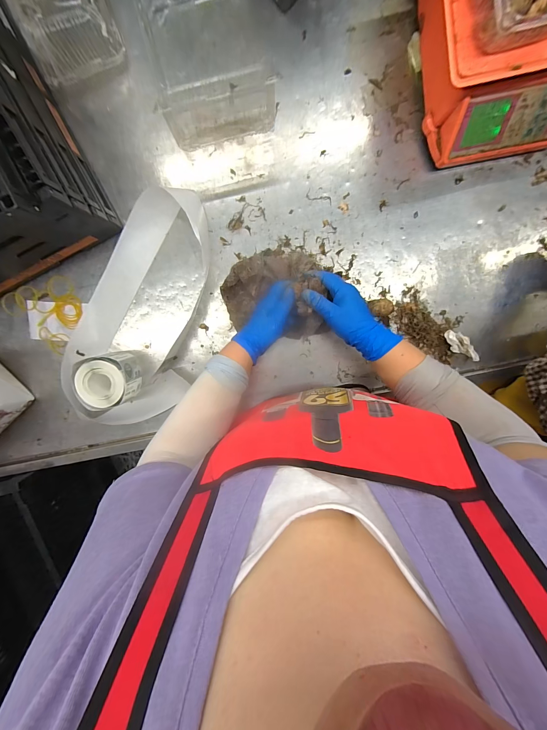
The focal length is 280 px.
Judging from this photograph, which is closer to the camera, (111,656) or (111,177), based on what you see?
(111,656)

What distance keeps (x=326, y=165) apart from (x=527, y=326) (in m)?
0.466

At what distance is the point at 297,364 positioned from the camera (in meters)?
0.527

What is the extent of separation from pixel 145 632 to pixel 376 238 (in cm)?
55.8

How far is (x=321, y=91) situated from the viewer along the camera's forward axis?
17.93 inches

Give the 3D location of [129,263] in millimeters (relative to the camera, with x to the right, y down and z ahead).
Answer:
(-250, -177, 488)

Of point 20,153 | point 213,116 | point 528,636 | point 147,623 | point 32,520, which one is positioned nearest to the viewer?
point 528,636

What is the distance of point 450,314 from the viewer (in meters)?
0.517

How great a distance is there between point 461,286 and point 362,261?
0.614 feet

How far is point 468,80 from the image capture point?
1.112 ft

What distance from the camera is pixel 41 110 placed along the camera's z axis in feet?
1.294

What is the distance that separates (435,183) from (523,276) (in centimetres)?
23.0

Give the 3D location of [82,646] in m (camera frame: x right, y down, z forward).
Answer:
(-0.107, 0.158, 0.158)

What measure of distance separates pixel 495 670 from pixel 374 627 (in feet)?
0.172

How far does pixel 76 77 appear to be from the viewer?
0.437 m

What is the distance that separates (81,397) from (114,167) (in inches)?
15.35

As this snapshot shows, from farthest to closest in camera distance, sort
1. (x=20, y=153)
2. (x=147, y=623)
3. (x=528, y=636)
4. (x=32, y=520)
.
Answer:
(x=32, y=520) > (x=20, y=153) > (x=147, y=623) > (x=528, y=636)

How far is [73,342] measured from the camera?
50.3 centimetres

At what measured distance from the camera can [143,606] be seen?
0.553 ft

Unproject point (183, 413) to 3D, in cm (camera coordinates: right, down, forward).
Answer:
(-12.1, 6.5, 37.6)

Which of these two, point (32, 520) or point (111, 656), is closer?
point (111, 656)

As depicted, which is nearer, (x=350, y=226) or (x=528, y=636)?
(x=528, y=636)

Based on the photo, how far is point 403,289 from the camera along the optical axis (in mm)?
505
